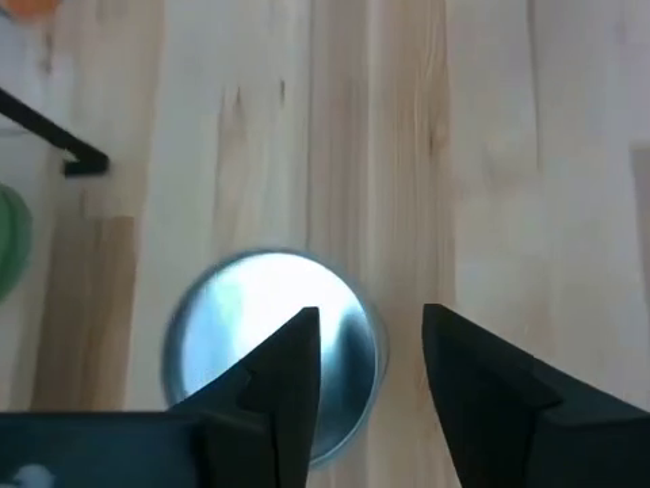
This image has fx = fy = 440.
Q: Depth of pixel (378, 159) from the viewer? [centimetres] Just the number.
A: 23.3
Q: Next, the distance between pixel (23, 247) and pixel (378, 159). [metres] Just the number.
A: 0.179
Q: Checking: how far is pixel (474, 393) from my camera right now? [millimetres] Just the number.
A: 76
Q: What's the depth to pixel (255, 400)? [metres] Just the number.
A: 0.061
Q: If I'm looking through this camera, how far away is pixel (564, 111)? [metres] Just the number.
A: 0.221
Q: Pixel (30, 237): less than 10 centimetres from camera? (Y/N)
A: N
